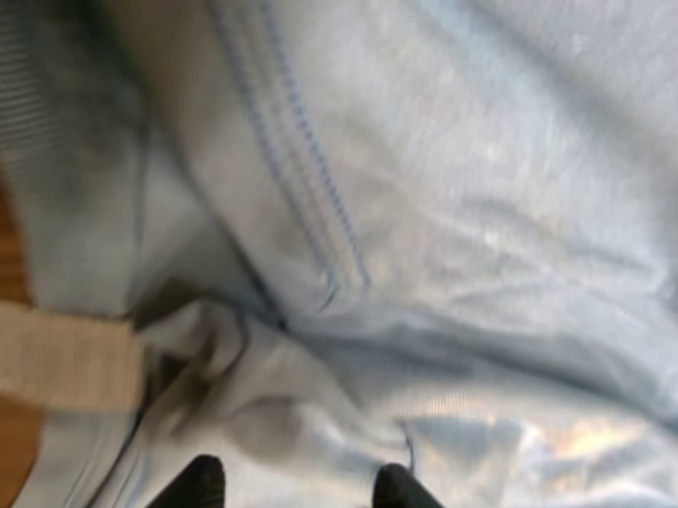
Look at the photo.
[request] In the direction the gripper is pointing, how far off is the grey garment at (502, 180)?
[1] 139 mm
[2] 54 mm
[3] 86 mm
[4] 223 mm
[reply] 2
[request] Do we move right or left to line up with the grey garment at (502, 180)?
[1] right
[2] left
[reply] 1
